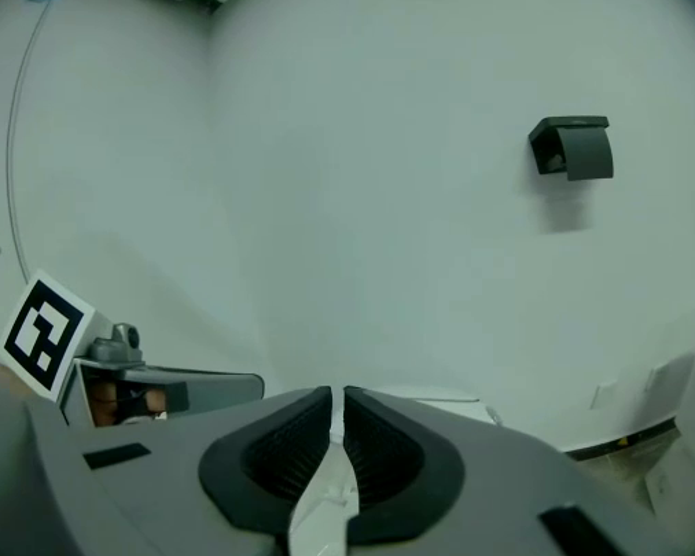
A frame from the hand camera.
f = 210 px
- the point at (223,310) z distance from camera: 28.9 inches
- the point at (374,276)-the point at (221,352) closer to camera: the point at (374,276)
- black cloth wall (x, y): not in the image
